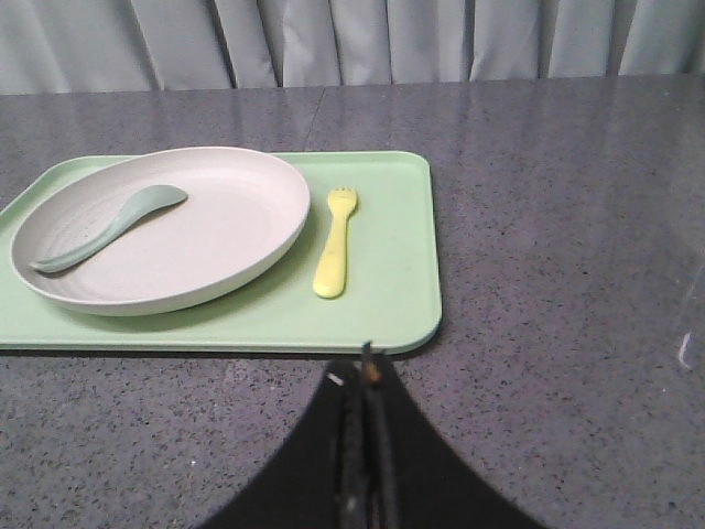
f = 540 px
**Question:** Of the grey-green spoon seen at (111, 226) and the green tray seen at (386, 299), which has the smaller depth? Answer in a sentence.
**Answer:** The green tray is in front.

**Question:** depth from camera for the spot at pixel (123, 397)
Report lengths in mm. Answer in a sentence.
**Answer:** The spot at pixel (123, 397) sits about 320 millimetres away.

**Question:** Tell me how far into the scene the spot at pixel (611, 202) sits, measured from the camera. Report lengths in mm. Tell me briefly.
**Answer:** Around 458 millimetres.

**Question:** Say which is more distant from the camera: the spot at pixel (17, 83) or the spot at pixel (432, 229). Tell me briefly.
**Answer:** the spot at pixel (17, 83)

